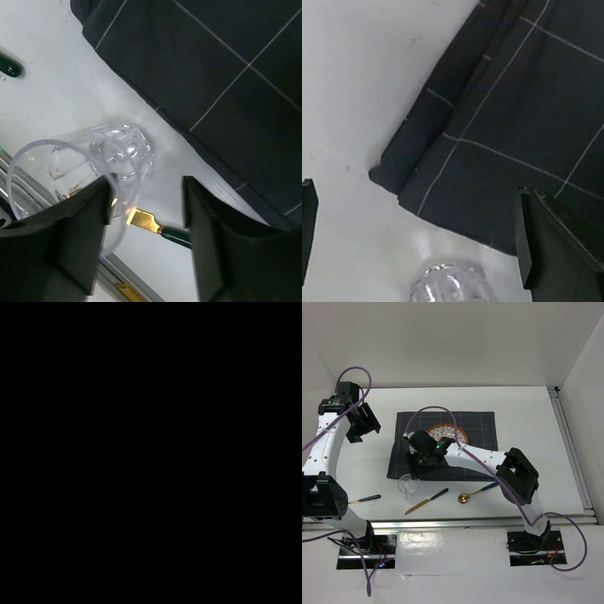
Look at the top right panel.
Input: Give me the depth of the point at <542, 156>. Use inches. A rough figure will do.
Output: 14 inches
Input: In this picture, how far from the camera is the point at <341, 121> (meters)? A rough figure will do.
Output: 0.33 meters
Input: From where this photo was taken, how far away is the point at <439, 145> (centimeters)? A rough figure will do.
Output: 33 centimeters
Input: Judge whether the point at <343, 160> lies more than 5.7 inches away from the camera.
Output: Yes
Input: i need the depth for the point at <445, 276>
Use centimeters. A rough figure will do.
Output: 38 centimeters
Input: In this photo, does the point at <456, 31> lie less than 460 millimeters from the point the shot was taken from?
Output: Yes
